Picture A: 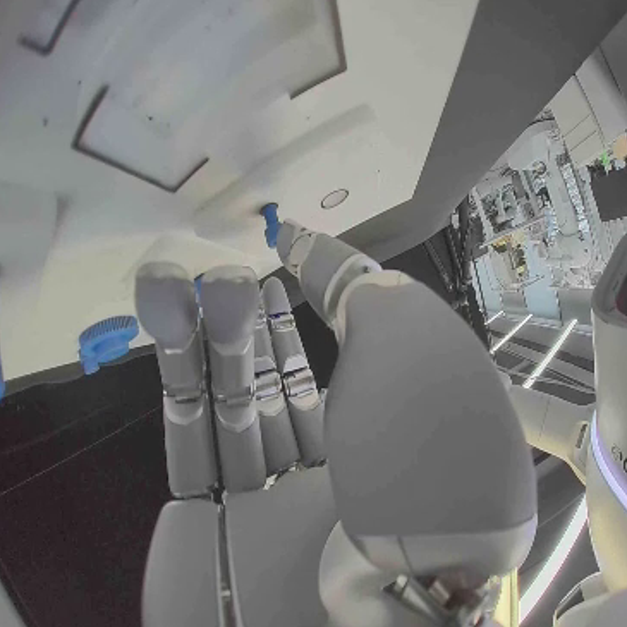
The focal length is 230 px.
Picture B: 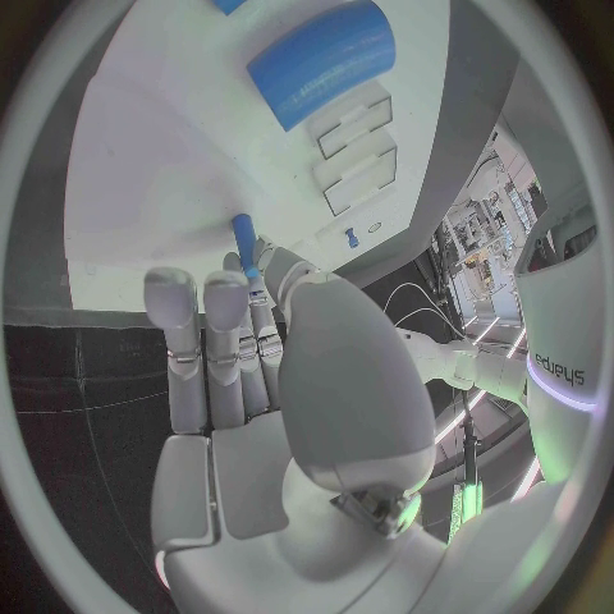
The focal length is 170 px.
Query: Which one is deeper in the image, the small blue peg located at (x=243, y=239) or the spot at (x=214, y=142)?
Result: The small blue peg located at (x=243, y=239) is more distant.
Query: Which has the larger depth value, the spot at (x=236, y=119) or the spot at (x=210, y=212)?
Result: I think the spot at (x=210, y=212).
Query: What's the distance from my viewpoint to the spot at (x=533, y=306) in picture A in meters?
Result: The depth is 3.017 m.
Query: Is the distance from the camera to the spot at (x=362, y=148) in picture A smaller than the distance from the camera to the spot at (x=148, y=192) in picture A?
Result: no
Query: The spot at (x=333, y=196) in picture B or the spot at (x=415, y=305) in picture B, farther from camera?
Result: I'd go with the spot at (x=415, y=305) in picture B.
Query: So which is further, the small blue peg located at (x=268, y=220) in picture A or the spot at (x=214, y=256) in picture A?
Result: The spot at (x=214, y=256) in picture A is more distant.
